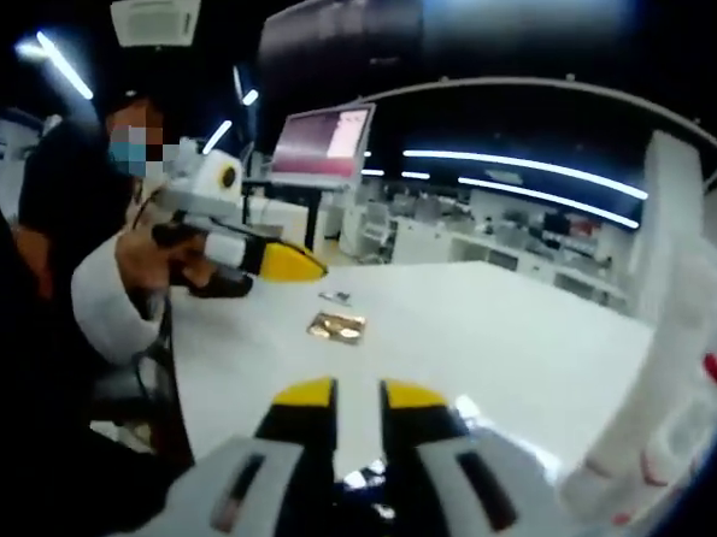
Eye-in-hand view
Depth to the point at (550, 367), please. 0.25 m
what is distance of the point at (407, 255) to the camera 3.01 m
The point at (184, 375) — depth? 0.16 m
